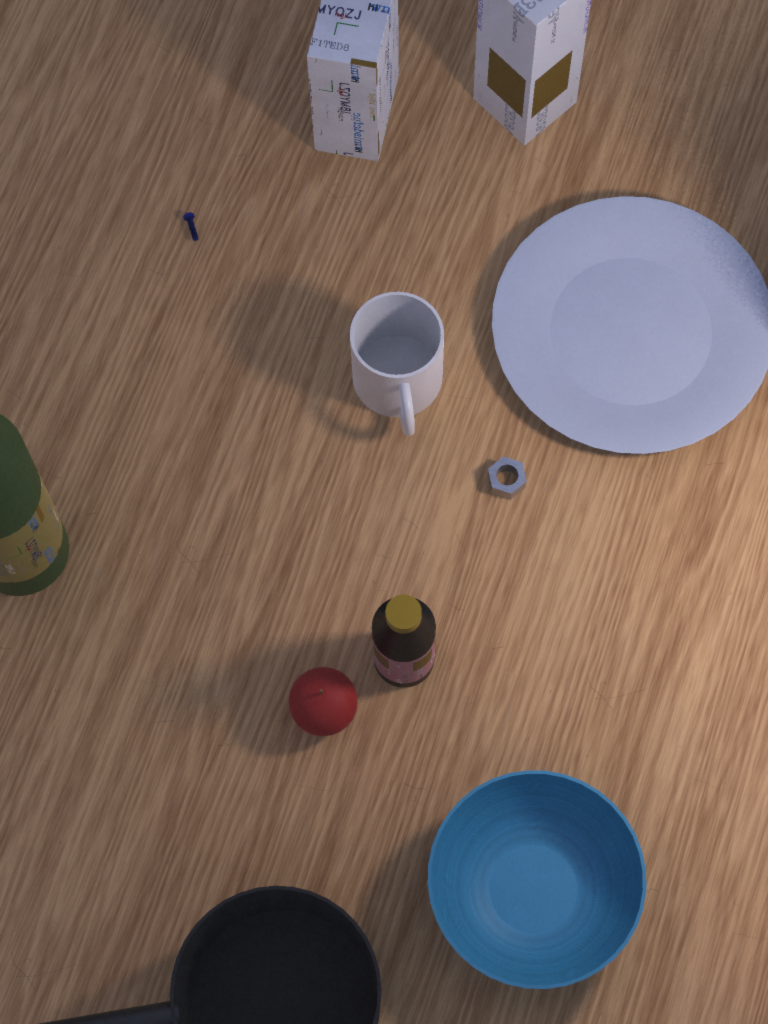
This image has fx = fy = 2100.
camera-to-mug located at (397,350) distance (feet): 6.5
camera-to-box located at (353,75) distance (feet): 6.2
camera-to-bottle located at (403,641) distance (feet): 5.8
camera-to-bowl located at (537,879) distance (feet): 5.9
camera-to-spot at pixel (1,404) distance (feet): 6.4
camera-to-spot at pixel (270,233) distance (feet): 6.6
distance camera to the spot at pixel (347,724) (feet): 6.0
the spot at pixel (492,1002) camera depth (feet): 5.8
